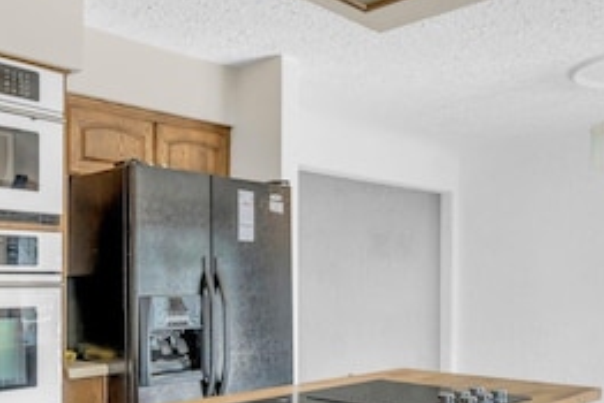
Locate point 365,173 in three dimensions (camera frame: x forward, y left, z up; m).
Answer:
(5.43, -0.48, 0.19)

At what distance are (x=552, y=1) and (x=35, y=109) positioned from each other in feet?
7.15

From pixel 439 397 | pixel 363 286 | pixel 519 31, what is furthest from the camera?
pixel 363 286

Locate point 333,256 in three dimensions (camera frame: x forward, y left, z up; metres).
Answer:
(5.46, -0.24, -0.43)

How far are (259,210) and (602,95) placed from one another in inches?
98.3

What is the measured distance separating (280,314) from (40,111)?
4.61 ft

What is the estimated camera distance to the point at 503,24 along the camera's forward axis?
11.3 ft

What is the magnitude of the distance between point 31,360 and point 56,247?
46 centimetres

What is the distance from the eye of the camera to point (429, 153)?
6.05 metres

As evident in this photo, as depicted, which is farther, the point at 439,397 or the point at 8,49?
the point at 8,49

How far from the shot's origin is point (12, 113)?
288cm

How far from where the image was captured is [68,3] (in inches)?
121

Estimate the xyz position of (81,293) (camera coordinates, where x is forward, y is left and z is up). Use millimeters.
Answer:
(3361, 1017, -436)

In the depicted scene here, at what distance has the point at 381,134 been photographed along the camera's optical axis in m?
5.61

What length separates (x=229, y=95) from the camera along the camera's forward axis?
4119 millimetres

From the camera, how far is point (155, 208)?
3.03 m

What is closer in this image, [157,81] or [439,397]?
[439,397]

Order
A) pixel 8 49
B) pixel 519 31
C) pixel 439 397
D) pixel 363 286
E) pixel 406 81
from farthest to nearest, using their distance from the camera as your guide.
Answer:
pixel 363 286
pixel 406 81
pixel 519 31
pixel 8 49
pixel 439 397

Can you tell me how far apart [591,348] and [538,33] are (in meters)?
2.93

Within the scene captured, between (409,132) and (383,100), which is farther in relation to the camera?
(409,132)

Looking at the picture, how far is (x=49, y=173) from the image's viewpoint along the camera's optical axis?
2.97 meters

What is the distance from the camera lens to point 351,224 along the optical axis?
18.5 ft

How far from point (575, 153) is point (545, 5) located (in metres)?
2.74
